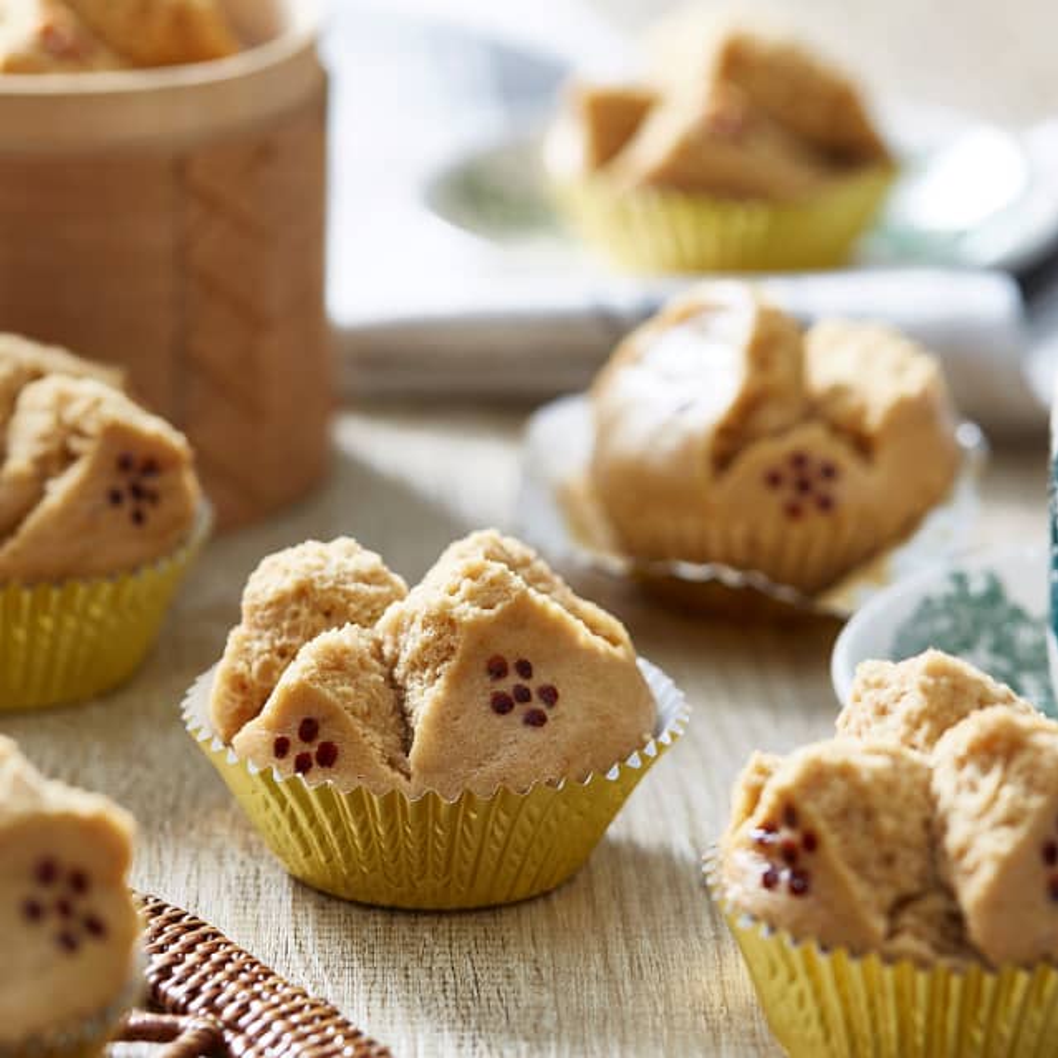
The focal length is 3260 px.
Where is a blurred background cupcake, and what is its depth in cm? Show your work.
Position in the image: (721, 158)
Endpoints: (545, 161), (889, 154)
Span in the image = √((889 − 545)² + (161 − 154)²) = 344 px
Physical span ≈ 7.8 cm
Distance = focal length × physical span ÷ span in the image = 3260 × 7.8 ÷ 344 = 73.9 cm
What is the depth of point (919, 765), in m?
0.464
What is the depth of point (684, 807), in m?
0.551
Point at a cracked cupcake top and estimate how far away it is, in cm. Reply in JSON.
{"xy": [952, 830], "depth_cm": 45.6}
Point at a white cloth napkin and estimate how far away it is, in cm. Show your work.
Position in the image: (605, 313)
Endpoints: (341, 343), (1017, 328)
Span in the image = √((1017 − 341)² + (343 − 328)²) = 676 px
Physical span ≈ 14.6 cm
Distance = focal length × physical span ÷ span in the image = 3260 × 14.6 ÷ 676 = 70.4 cm
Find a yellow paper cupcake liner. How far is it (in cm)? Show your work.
Position in the image: (432, 823)
Endpoints: (259, 828), (616, 813)
Span in the image = √((616 − 259)² + (828 − 813)²) = 357 px
Physical span ≈ 5.6 cm
Distance = focal length × physical span ÷ span in the image = 3260 × 5.6 ÷ 357 = 51.1 cm
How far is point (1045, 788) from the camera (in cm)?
45.3
